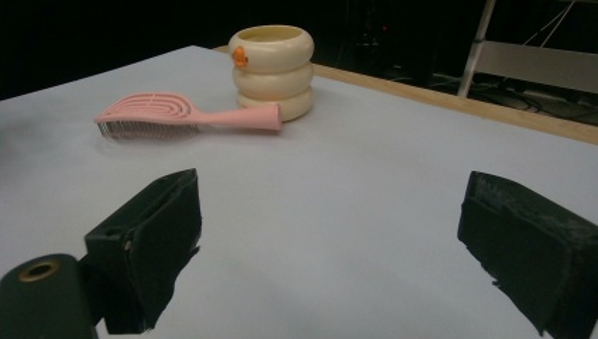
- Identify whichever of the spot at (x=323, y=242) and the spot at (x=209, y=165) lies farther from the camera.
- The spot at (x=209, y=165)
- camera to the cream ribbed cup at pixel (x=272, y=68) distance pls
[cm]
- Around 33.9 centimetres
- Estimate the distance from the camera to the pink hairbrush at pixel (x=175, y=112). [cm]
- Around 36.1 centimetres
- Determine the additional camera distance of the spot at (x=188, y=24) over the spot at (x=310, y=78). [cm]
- Around 94.9 centimetres
